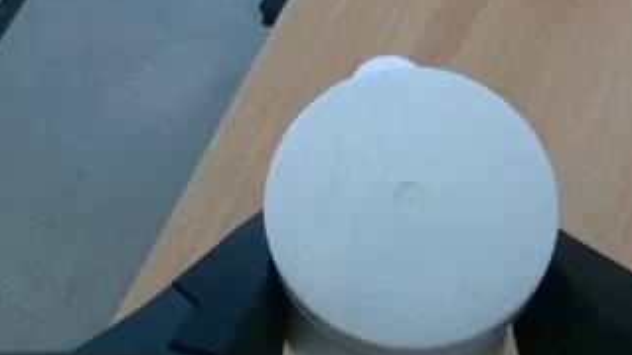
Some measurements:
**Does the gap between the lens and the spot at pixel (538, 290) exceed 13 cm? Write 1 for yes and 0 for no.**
0

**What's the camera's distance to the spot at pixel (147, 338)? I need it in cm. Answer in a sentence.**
The camera is 6.5 cm from the spot at pixel (147, 338).

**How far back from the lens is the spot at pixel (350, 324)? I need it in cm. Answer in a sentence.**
The camera is 7.9 cm from the spot at pixel (350, 324).

